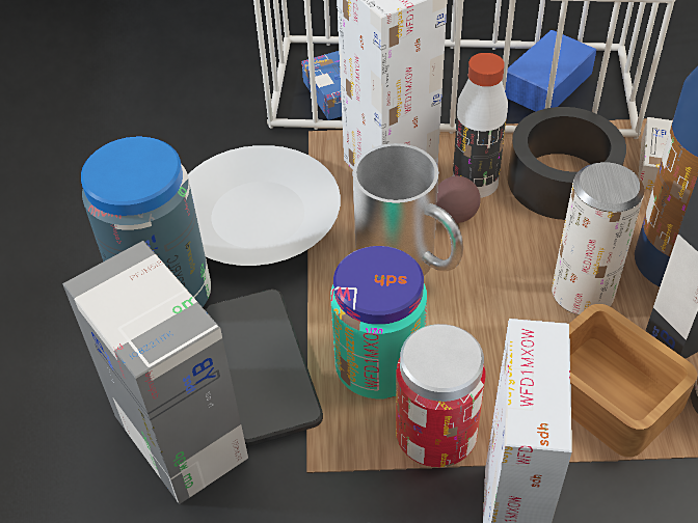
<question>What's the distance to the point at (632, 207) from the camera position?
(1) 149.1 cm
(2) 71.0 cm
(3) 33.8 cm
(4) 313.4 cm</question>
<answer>(2)</answer>
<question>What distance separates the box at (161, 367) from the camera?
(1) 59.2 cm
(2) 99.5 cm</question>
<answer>(1)</answer>
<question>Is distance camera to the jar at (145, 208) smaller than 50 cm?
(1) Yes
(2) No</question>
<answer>(2)</answer>
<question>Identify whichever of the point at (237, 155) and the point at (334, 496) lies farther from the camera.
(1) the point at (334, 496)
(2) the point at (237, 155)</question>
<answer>(2)</answer>
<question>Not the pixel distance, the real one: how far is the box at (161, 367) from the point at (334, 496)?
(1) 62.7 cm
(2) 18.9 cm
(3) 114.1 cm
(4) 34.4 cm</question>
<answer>(2)</answer>
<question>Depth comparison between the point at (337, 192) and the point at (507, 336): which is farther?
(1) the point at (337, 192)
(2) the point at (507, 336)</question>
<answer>(1)</answer>
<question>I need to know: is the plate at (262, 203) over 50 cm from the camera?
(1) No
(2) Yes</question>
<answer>(2)</answer>
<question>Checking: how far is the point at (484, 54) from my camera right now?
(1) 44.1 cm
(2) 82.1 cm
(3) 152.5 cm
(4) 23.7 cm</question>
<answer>(2)</answer>
